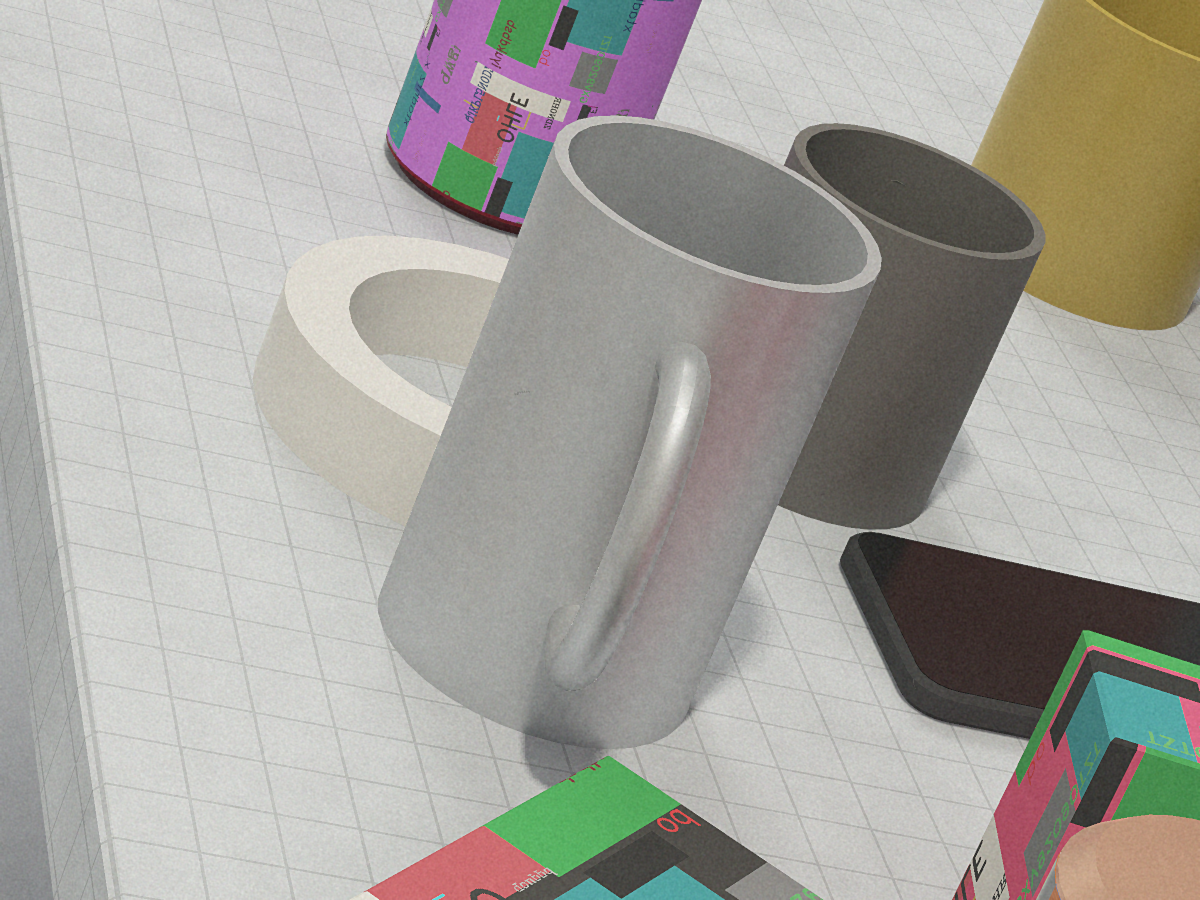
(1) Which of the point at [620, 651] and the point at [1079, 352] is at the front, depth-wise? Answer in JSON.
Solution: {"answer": "point at [620, 651]"}
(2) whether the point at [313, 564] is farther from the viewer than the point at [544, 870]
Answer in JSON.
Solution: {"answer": true}
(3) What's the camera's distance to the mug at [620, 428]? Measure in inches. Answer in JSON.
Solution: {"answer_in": 29.5}
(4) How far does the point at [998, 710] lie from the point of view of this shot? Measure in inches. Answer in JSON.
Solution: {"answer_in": 33.4}
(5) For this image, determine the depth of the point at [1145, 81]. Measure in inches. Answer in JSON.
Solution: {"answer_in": 41.9}
